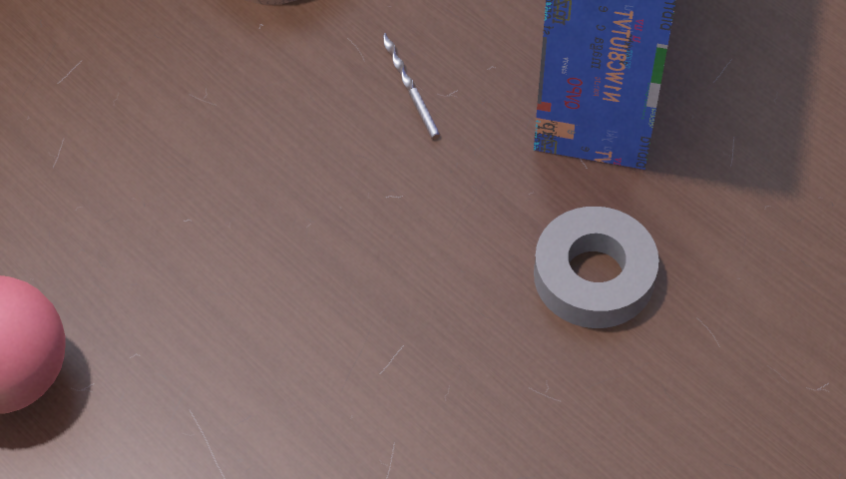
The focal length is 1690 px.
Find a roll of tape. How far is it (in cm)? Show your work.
Pixel: (584, 293)
Opposite edges: (534, 267), (657, 267)
Size in pixels = 657 - 534 = 123 px
True size ≈ 6.8 cm
Distance = focal length * true size / size in pixels = 1690 * 6.8 / 123 = 93.4 cm
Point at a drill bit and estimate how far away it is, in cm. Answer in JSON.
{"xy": [412, 91], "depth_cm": 101.0}
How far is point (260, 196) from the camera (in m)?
0.977
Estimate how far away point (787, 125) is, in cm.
100.2
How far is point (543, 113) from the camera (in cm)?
96.1
